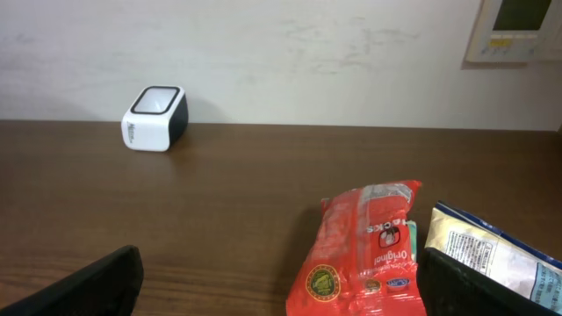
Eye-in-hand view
Query: Is it the case that the spot at (120, 117) lies farther from the camera than the spot at (497, 236)? (Y/N)
Result: Y.
Query: Is it the case that the spot at (363, 110) lies farther from the camera than the spot at (46, 222)? (Y/N)
Result: Y.
Query: Is it the case that the spot at (553, 136) lies farther from the camera than the spot at (178, 219)? (Y/N)
Result: Y.
Query: Camera-to-spot at (277, 178) range? Use m.
Result: Maybe 0.446 m.
Query: dist the spot at (120, 117) to the spot at (178, 219)? Use m.
Result: Looks like 0.402 m.
